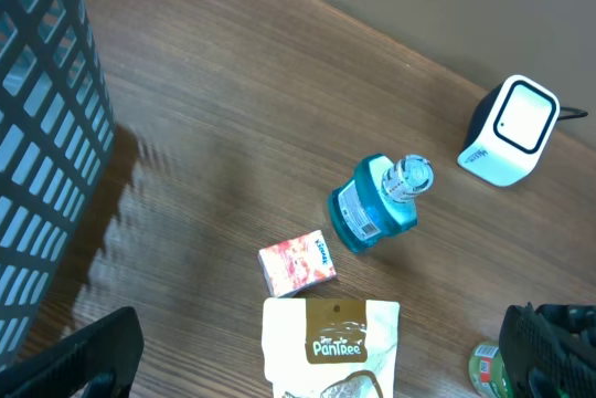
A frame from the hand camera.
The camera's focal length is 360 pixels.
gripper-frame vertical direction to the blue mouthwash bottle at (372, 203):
down
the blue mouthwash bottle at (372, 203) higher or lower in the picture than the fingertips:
higher
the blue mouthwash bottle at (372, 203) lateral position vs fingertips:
right by 2in
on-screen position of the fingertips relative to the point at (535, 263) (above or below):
below
